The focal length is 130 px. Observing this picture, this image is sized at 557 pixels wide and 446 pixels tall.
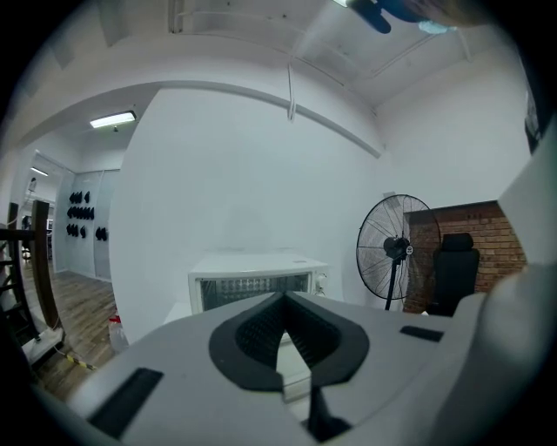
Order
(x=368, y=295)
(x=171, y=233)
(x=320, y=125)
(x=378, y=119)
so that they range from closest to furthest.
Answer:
(x=171, y=233), (x=320, y=125), (x=368, y=295), (x=378, y=119)

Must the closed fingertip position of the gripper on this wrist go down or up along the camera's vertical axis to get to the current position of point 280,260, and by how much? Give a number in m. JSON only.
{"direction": "down", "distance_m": 0.083}

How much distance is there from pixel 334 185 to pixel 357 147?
0.656m

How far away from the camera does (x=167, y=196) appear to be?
1.735 feet

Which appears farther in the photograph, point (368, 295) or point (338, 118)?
point (368, 295)

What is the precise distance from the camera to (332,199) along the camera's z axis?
933mm

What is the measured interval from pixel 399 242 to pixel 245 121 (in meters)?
1.336

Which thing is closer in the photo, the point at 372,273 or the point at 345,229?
the point at 372,273

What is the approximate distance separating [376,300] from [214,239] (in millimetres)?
1713

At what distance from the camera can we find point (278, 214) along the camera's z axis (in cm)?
75.5

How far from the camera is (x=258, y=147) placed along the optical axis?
0.725 m

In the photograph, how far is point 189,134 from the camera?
0.567 meters

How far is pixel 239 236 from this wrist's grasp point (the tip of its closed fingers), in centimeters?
59.9

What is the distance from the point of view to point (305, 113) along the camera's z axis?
880 millimetres

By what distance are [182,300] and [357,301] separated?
53.69 inches

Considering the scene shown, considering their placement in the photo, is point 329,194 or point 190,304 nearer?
point 190,304

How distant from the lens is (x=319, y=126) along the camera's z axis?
94.2cm

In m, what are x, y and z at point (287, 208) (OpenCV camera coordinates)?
(0.044, -0.095, 0.782)

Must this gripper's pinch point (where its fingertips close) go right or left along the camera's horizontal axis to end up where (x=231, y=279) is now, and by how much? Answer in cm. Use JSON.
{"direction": "left", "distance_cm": 13.6}

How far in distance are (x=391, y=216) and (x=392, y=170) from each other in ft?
3.019

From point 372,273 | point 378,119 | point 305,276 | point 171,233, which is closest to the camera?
point 305,276

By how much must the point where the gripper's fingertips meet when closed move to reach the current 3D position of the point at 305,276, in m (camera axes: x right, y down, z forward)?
(0.073, 0.119, 0.303)

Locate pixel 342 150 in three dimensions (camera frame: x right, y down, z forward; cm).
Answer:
(56.0, -67.1, 102.9)

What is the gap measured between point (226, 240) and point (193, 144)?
22.35 inches

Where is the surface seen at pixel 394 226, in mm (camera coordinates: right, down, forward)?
(820, 17, 768)

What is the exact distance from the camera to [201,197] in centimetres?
59.8

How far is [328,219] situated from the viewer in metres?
0.906
